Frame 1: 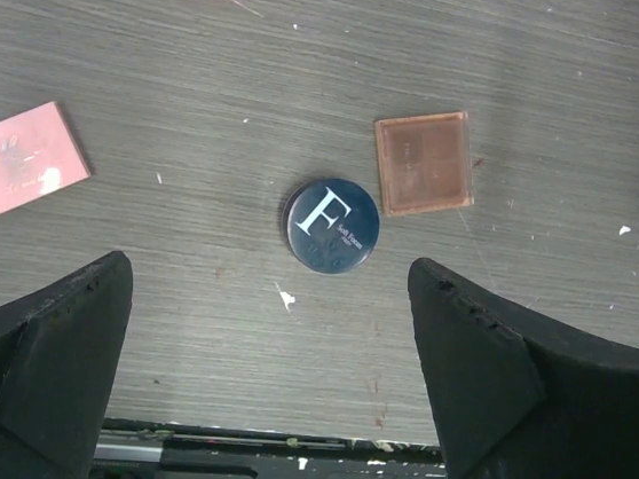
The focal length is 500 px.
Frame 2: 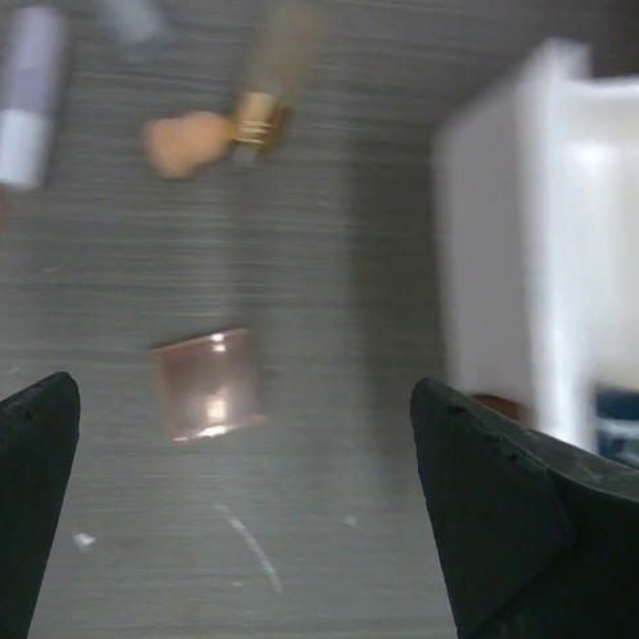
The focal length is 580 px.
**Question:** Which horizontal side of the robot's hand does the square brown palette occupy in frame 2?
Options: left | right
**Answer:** left

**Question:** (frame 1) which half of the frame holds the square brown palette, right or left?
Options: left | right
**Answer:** right

